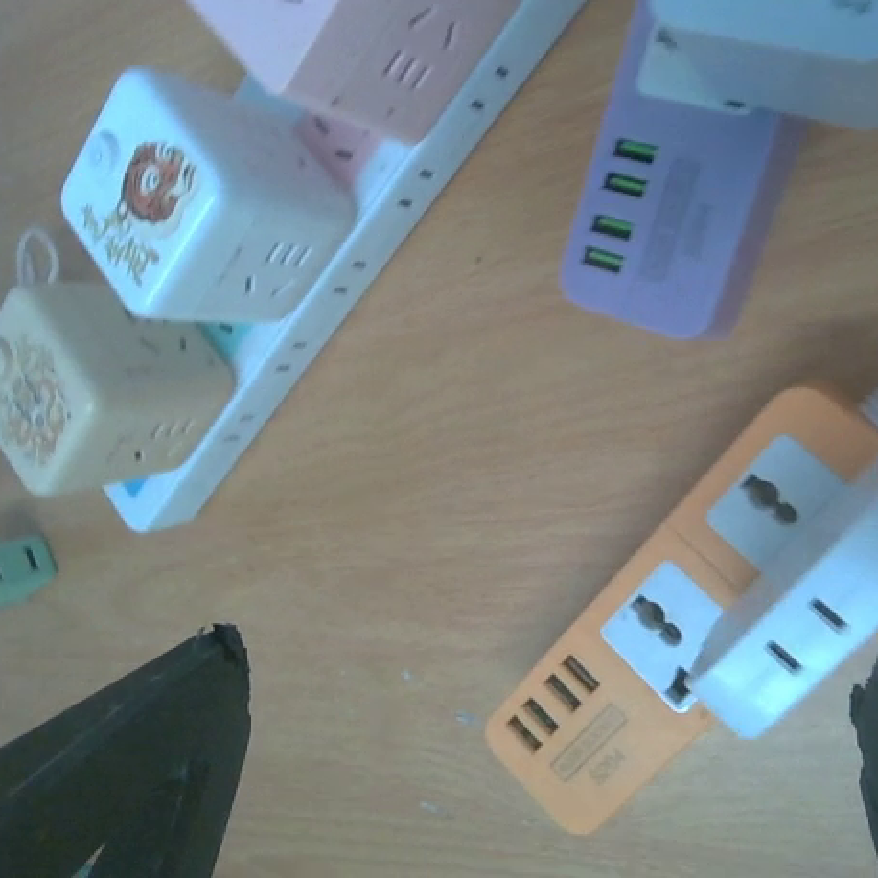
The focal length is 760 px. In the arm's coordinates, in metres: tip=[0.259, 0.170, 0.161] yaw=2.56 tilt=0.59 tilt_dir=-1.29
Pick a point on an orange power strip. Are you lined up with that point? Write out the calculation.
Orange power strip: pixel (581, 733)
Spot straight below the gripper: (757, 507)
Error right in the picture ≈ -0.051 m
Error up in the picture ≈ -0.075 m
Picture right, in the arm's axes = (cos(yaw), sin(yaw)) = (cos(2.56), sin(2.56)) = (-0.836, 0.549)
Picture up, in the arm's axes = (-sin(yaw), cos(yaw)) = (-0.549, -0.836)
Move = error right × picture right + error up × picture up = -0.051 × (-0.836, 0.549) + (-0.075) × (-0.549, -0.836) = (0.084, 0.035) m
Goal = tip + move = (0.259, 0.170) + (0.084, 0.035) = (0.343, 0.205) m
Distance to move = √(0.084² + 0.035²) = 0.091 m
Lined up (within 0.02 m)? 0.091 ≥ 0.02, so no
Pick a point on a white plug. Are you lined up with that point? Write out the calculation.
White plug: pixel (842, 579)
Spot straight below the gripper: (757, 507)
Error right in the picture ≈ 0.027 m
Error up in the picture ≈ 0.000 m
Picture right, in the arm's axes = (cos(yaw), sin(yaw)) = (cos(2.56), sin(2.56)) = (-0.836, 0.549)
Picture up, in the arm's axes = (-sin(yaw), cos(yaw)) = (-0.549, -0.836)
Move = error right × picture right + error up × picture up = 0.027 × (-0.836, 0.549) + 0.000 × (-0.549, -0.836) = (-0.023, 0.015) m
Goal = tip + move = (0.259, 0.170) + (-0.023, 0.015) = (0.236, 0.185) m
Distance to move = √((-0.023)² + 0.015²) = 0.027 m
Lined up (within 0.02 m)? 0.027 ≥ 0.02, so no
